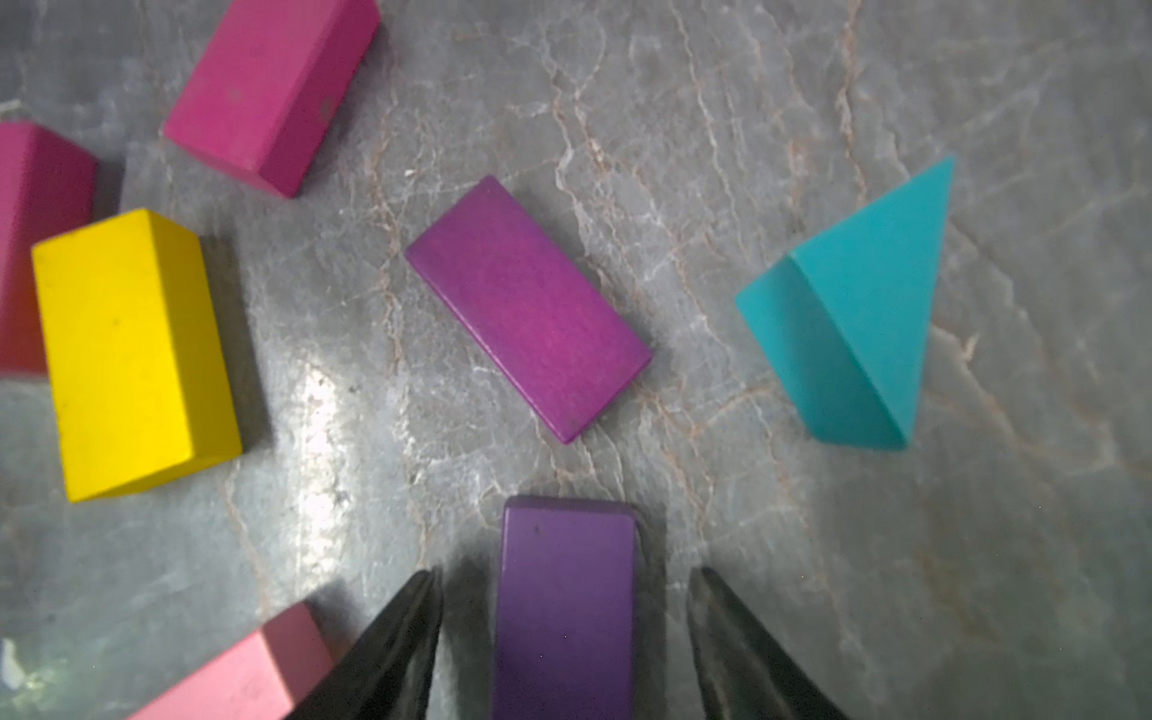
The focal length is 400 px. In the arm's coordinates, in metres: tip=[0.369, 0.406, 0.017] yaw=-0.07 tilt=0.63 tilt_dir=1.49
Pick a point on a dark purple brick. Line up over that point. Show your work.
Dark purple brick: pixel (566, 611)
Where the gripper would land: (566, 588)
Gap right in the picture: about 0.000 m
Gap up in the picture: about -0.001 m
Picture right, in the arm's axes = (cos(yaw), sin(yaw)) = (cos(-0.07), sin(-0.07)) = (0.998, -0.070)
Picture up, in the arm's axes = (-sin(yaw), cos(yaw)) = (0.070, 0.998)
Move = gap right * picture right + gap up * picture up = 0.000 * (0.998, -0.070) + (-0.001) * (0.070, 0.998) = (0.000, -0.001) m
Target = tip + move = (0.369, 0.406) + (0.000, -0.001) = (0.369, 0.405) m
Distance to move = sqrt(0.000^2 + (-0.001)^2) = 0.001 m
Lined up already (within 0.02 m)? 0.001 < 0.02, so yes
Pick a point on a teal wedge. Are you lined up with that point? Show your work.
Teal wedge: pixel (861, 311)
Where the gripper would land: (566, 588)
Gap right in the picture: about 0.056 m
Gap up in the picture: about 0.056 m
Picture right, in the arm's axes = (cos(yaw), sin(yaw)) = (cos(-0.07), sin(-0.07)) = (0.998, -0.070)
Picture up, in the arm's axes = (-sin(yaw), cos(yaw)) = (0.070, 0.998)
Move = gap right * picture right + gap up * picture up = 0.056 * (0.998, -0.070) + 0.056 * (0.070, 0.998) = (0.060, 0.052) m
Target = tip + move = (0.369, 0.406) + (0.060, 0.052) = (0.429, 0.458) m
Distance to move = sqrt(0.060^2 + 0.052^2) = 0.079 m
Lined up (within 0.02 m)? 0.079 >= 0.02, so no
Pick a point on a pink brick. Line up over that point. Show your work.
Pink brick: pixel (250, 672)
Where the gripper would land: (566, 588)
Gap right in the picture: about -0.066 m
Gap up in the picture: about -0.014 m
Picture right, in the arm's axes = (cos(yaw), sin(yaw)) = (cos(-0.07), sin(-0.07)) = (0.998, -0.070)
Picture up, in the arm's axes = (-sin(yaw), cos(yaw)) = (0.070, 0.998)
Move = gap right * picture right + gap up * picture up = -0.066 * (0.998, -0.070) + (-0.014) * (0.070, 0.998) = (-0.067, -0.009) m
Target = tip + move = (0.369, 0.406) + (-0.067, -0.009) = (0.302, 0.397) m
Distance to move = sqrt((-0.067)^2 + (-0.009)^2) = 0.068 m
Lined up already (within 0.02 m)? 0.068 >= 0.02, so no
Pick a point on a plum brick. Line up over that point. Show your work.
Plum brick: pixel (528, 306)
Where the gripper would land: (566, 588)
Gap right in the picture: about -0.010 m
Gap up in the picture: about 0.061 m
Picture right, in the arm's axes = (cos(yaw), sin(yaw)) = (cos(-0.07), sin(-0.07)) = (0.998, -0.070)
Picture up, in the arm's axes = (-sin(yaw), cos(yaw)) = (0.070, 0.998)
Move = gap right * picture right + gap up * picture up = -0.010 * (0.998, -0.070) + 0.061 * (0.070, 0.998) = (-0.006, 0.062) m
Target = tip + move = (0.369, 0.406) + (-0.006, 0.062) = (0.363, 0.468) m
Distance to move = sqrt((-0.006)^2 + 0.062^2) = 0.062 m
Lined up already (within 0.02 m)? 0.062 >= 0.02, so no
